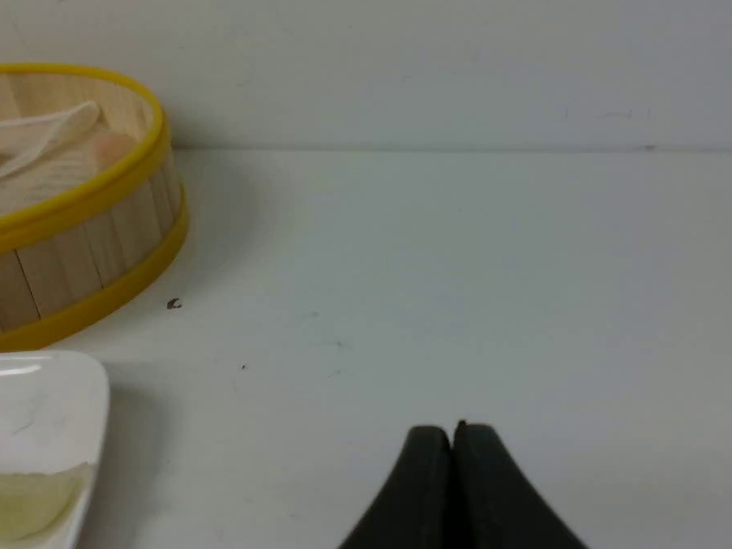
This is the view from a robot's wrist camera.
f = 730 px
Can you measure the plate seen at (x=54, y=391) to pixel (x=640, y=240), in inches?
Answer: 13.6 inches.
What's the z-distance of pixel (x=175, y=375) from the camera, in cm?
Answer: 38.9 centimetres.
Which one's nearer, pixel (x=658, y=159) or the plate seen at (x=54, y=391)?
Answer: The plate seen at (x=54, y=391).
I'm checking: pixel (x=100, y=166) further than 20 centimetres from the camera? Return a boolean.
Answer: True
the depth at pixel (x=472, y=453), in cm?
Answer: 10.1 centimetres.
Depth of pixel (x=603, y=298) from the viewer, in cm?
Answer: 41.3 centimetres.
